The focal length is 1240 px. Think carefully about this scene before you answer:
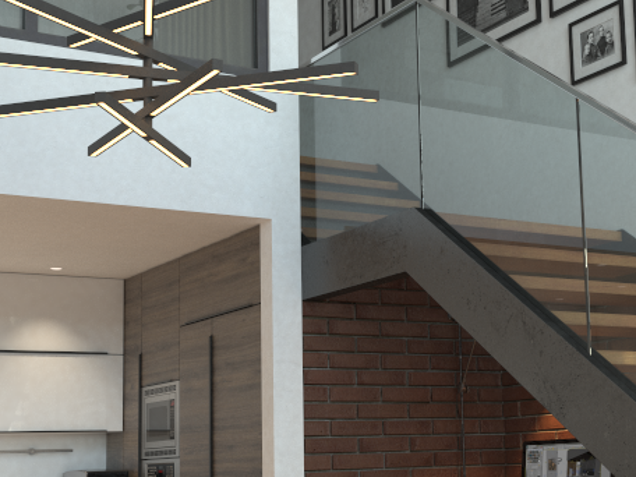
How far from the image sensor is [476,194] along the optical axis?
16.2ft

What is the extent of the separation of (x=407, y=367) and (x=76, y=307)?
2.40m

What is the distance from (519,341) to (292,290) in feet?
5.92

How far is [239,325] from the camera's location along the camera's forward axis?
6382mm

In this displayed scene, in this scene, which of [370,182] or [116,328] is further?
[116,328]

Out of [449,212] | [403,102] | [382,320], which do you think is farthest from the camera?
[382,320]

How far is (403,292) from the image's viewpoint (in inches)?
253

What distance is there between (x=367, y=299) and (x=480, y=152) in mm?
1573

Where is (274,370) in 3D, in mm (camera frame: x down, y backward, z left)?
(635, -6002, 208)

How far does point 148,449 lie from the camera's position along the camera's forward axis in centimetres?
738

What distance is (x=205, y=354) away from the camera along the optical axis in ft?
22.1

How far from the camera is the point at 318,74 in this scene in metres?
2.93

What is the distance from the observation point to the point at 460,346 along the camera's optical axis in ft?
21.2

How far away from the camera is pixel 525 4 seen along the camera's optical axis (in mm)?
6660

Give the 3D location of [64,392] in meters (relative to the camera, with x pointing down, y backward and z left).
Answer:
(0.93, -7.64, 1.51)

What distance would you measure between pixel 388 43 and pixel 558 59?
3.89 feet

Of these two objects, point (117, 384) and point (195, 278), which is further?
point (117, 384)

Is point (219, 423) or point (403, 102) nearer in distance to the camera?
point (403, 102)

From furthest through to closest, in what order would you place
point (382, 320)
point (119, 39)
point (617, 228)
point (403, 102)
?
1. point (382, 320)
2. point (403, 102)
3. point (617, 228)
4. point (119, 39)

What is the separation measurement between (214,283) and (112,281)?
4.59 feet

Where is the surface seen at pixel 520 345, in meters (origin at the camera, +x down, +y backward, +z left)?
(0.40, -4.54, -0.75)

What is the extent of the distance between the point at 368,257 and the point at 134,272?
250 cm

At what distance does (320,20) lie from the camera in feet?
29.0
